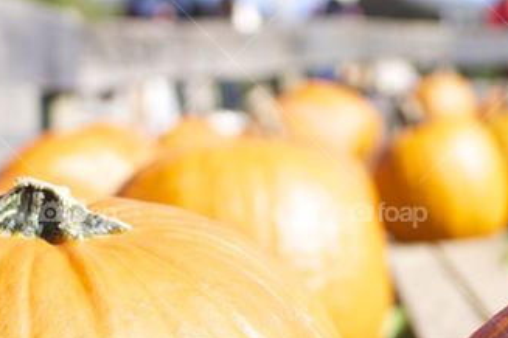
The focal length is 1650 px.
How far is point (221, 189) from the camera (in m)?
1.620
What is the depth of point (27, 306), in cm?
112.4
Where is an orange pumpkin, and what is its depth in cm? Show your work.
Position in the image: (292, 220)
Edge pixels: (184, 152), (392, 292)
Apparent span = √((392 - 184)² + (292 - 152)²) = 251 px
True span ≈ 25.0 cm
Depth = focal length · true span / apparent span = 1650 · 25.0 / 251 = 164.3 cm
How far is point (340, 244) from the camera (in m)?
1.650
